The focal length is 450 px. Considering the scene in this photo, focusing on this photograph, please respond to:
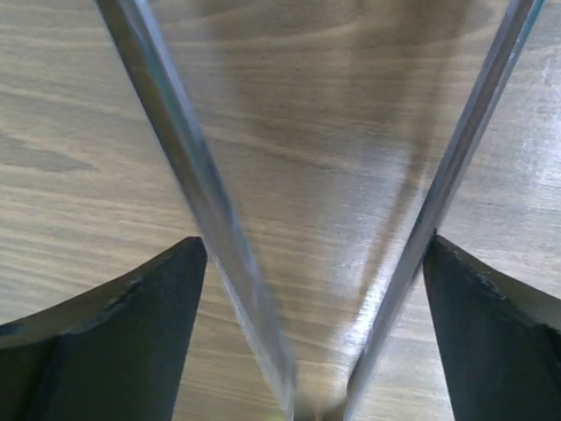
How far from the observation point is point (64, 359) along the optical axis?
0.241ft

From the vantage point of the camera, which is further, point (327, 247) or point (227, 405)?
point (227, 405)

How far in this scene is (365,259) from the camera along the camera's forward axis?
0.185 meters

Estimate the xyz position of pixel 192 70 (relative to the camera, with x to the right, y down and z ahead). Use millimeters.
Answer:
(-30, -49, 155)

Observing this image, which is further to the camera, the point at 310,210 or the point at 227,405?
the point at 227,405

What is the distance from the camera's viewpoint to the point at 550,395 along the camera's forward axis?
68mm

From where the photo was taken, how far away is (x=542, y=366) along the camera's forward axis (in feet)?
0.232

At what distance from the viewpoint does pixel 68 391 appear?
0.075 metres

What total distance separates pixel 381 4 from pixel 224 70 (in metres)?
0.056

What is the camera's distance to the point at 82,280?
242mm

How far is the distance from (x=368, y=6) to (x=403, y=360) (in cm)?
16.3

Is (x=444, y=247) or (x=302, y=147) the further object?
(x=302, y=147)

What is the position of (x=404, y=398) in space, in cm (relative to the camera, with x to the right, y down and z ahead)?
(6.5, 9.8, 23.4)

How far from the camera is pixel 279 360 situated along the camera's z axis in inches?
9.48

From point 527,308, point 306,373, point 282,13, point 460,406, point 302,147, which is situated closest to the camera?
point 527,308

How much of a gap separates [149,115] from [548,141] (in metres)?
0.140

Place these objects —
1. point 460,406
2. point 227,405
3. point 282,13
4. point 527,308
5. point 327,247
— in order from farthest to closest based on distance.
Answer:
point 227,405 > point 327,247 > point 282,13 > point 460,406 > point 527,308

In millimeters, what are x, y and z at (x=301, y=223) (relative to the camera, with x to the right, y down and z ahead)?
(8, 5, 183)

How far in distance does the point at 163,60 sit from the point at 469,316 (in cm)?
12.6

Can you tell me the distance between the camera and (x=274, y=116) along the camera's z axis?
157 mm

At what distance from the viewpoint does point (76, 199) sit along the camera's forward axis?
0.207 metres

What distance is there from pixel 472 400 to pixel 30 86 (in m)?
0.184

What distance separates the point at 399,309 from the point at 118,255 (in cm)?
13.4
